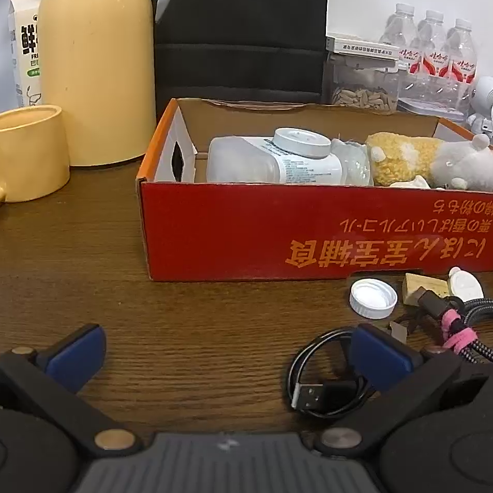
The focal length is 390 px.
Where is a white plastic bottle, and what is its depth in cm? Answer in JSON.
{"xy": [293, 155], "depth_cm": 24.8}
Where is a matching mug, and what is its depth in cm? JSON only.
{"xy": [20, 148], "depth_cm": 31.6}
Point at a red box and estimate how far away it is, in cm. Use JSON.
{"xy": [204, 230], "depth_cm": 22.4}
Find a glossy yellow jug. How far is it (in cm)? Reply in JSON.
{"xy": [95, 8], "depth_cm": 33.4}
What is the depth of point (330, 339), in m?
0.18
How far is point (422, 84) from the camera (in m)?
0.57
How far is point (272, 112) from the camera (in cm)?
41.2
